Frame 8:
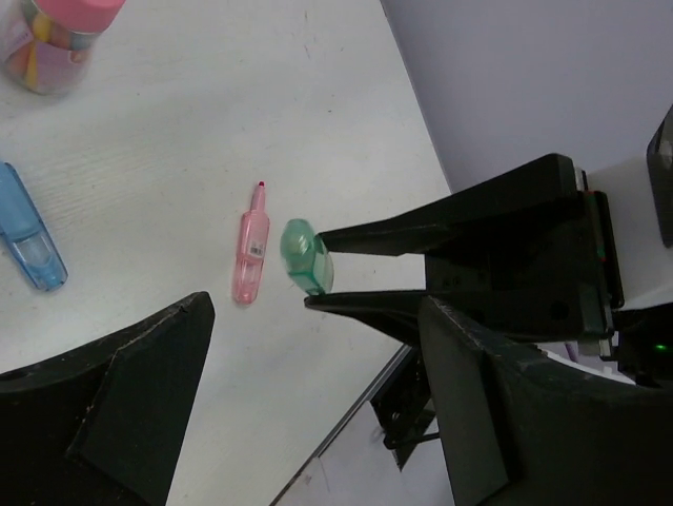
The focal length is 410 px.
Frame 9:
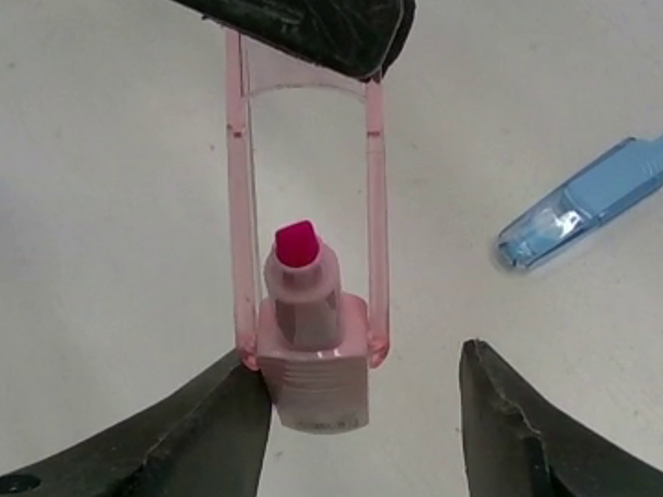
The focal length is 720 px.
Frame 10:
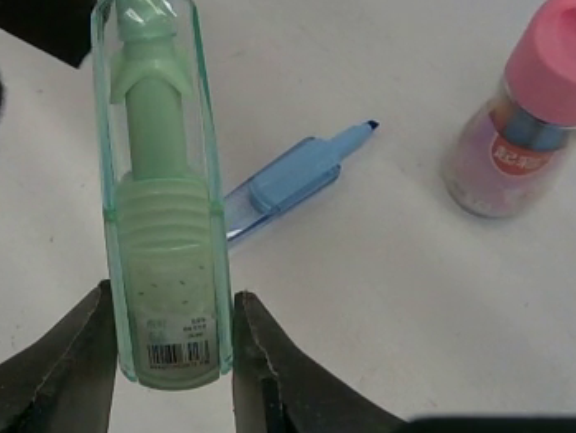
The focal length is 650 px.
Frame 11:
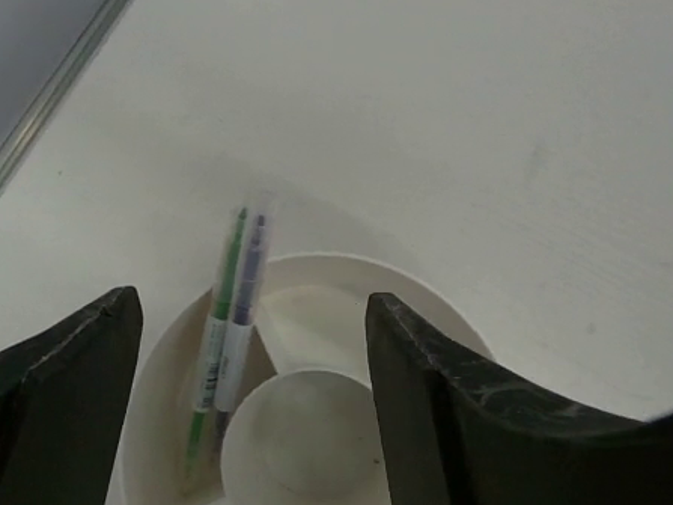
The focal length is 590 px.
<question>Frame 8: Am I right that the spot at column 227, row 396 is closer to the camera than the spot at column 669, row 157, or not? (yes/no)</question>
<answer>No</answer>
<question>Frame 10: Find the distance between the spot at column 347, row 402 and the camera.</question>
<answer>8.6 cm</answer>
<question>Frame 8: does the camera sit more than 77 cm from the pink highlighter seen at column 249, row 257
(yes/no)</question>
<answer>No</answer>
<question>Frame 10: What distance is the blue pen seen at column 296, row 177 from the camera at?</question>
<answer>33.5 cm</answer>
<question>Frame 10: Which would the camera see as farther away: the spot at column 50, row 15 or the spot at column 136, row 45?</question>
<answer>The spot at column 50, row 15</answer>
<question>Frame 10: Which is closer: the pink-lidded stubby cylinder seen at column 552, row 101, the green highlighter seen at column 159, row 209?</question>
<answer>The green highlighter</answer>
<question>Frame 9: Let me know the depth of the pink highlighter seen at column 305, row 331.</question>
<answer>11.4 cm</answer>
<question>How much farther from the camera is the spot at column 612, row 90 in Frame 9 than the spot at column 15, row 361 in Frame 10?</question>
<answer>24.6 cm</answer>
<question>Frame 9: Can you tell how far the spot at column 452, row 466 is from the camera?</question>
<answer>27.7 cm</answer>
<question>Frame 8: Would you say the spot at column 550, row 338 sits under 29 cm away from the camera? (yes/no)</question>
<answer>Yes</answer>
